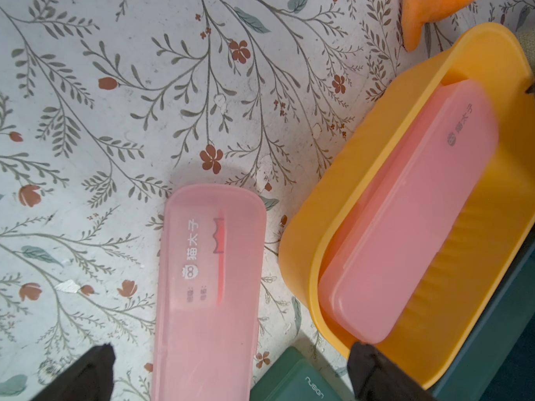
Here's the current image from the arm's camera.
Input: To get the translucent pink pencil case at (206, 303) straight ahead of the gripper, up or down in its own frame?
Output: down
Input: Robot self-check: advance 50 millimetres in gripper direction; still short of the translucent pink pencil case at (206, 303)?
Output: yes
